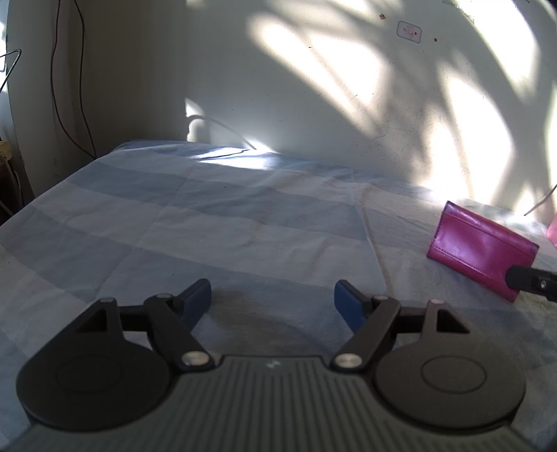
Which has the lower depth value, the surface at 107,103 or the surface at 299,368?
The surface at 299,368
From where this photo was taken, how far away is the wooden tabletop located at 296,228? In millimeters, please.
Not in the image
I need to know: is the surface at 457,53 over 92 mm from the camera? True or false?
True
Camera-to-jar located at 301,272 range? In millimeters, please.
Not visible
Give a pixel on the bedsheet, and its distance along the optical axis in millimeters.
209,216, 226 mm
